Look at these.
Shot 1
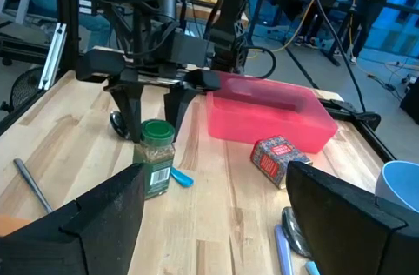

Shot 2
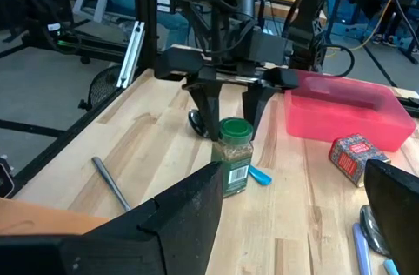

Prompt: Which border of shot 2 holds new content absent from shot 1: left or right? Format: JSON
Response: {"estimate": "left"}

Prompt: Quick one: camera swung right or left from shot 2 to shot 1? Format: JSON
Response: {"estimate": "right"}

